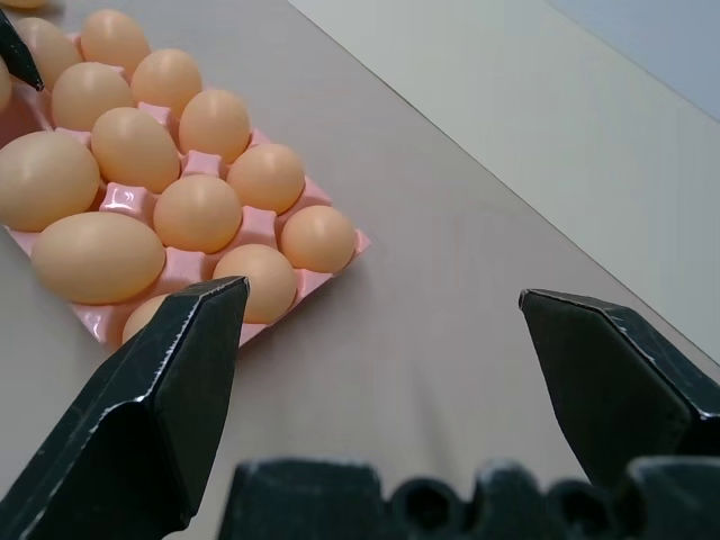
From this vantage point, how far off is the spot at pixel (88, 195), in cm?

Around 19.8 cm.

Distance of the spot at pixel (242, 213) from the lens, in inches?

Around 8.6 in.

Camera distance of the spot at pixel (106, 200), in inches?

Around 7.9 in.

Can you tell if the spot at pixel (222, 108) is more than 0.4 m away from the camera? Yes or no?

No.

